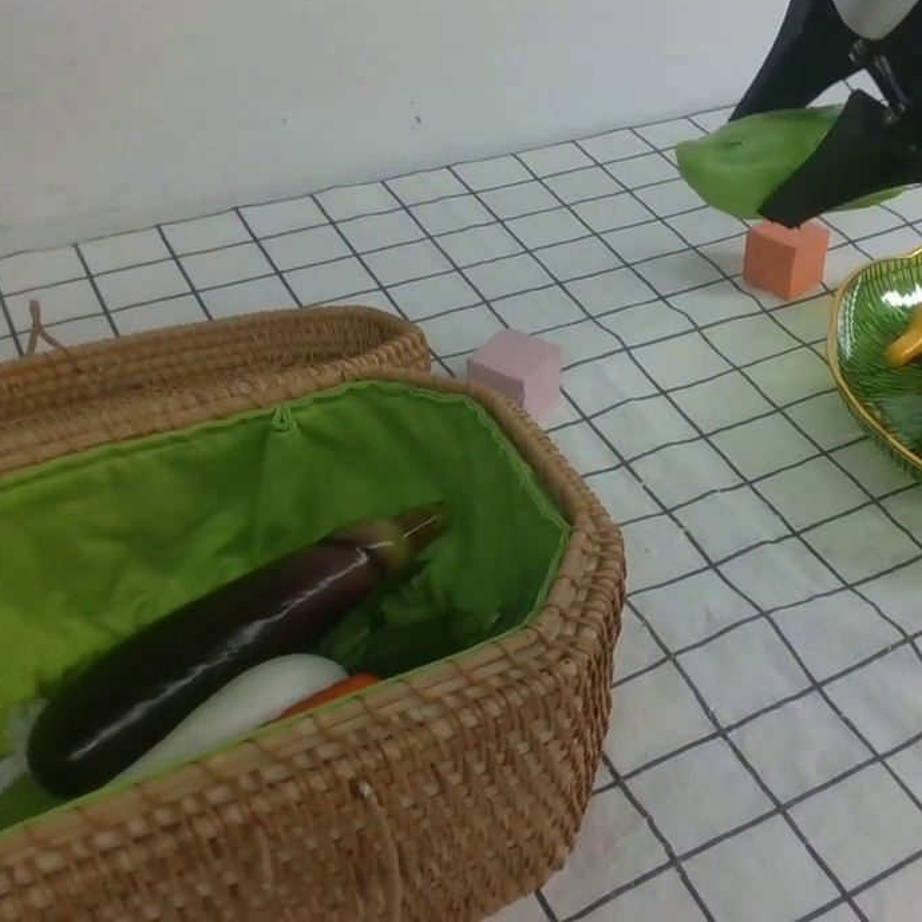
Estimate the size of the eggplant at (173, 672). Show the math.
Actual size ≈ 15.9 cm
Endpoints: (29, 769), (425, 506)
Size in the image = √((425 - 29)² + (769 - 506)²) = 475 px
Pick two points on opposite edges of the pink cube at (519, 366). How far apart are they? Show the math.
Actual size ≈ 4.3 cm
Endpoints: (483, 345), (559, 389)
Size in the image = √((559 - 483)² + (389 - 345)²) = 88 px
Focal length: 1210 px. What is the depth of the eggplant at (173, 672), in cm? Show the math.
Distance from the camera = focal length · actual size / size in the image = 1210 · 15.9 / 475 = 40.5 cm
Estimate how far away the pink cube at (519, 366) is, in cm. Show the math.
Distance from the camera = focal length · actual size / size in the image = 1210 · 4.3 / 88 = 59.1 cm
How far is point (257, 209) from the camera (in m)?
0.77
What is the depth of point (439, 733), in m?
0.34
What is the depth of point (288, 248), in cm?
73.4
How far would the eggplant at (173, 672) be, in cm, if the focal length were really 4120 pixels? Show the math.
Distance from the camera = focal length · actual size / size in the image = 4120 · 15.9 / 475 = 137.9 cm
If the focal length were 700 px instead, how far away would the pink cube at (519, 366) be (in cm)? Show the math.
Distance from the camera = focal length · actual size / size in the image = 700 · 4.3 / 88 = 34.2 cm
